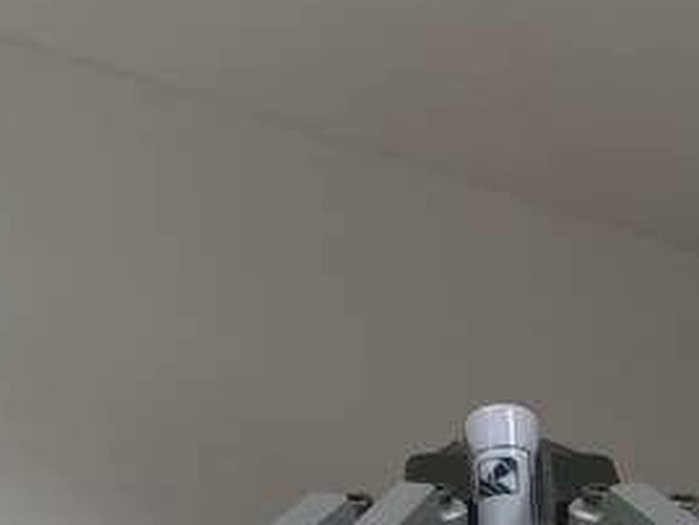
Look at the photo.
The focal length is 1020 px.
From the viewpoint of this photo, point column 11, row 440 is 458 mm away.
The z-distance from the camera to point column 622, row 274 is 437 mm.
Point column 167, row 219 lies at roughly 470 mm from the camera.
Of point column 55, row 123 and point column 463, row 133, the camera is closer to point column 463, row 133.
The distance separating point column 209, row 258 and point column 152, row 469 is roughly 94 mm.
Relative to the camera, point column 209, row 258 sits at a depth of 463 mm.
